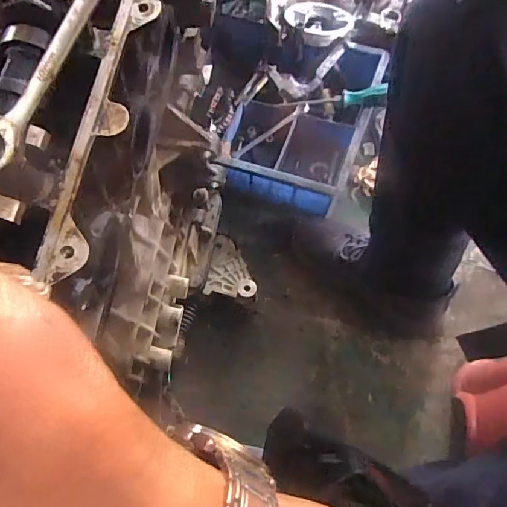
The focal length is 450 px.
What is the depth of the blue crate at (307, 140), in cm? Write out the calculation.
Edges: (356, 43), (289, 210)
True size ≈ 32.1 cm
Apparent size = sqrt((356 - 289)^2 + (210 - 43)^2) = 180 px
Depth = focal length * true size / apparent size = 450 * 32.1 / 180 = 80.2 cm
